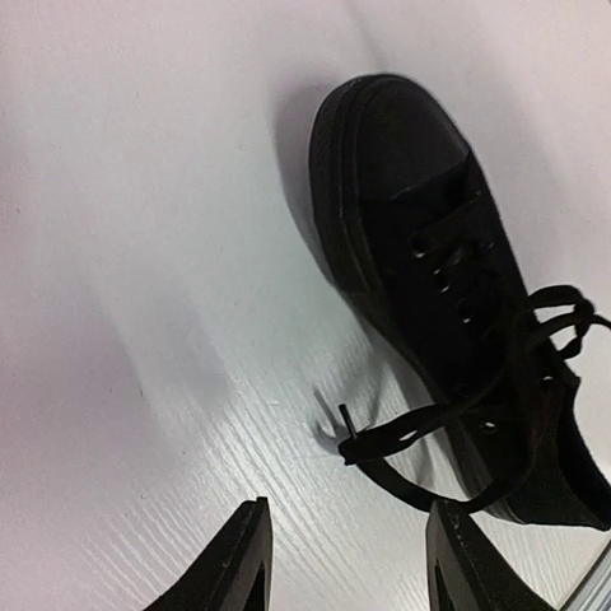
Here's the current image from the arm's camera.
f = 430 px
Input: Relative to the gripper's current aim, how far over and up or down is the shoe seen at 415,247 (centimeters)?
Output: 2.1 centimeters right and 3.6 centimeters up should do it.
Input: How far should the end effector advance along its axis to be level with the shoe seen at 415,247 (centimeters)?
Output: 8.8 centimeters ahead.
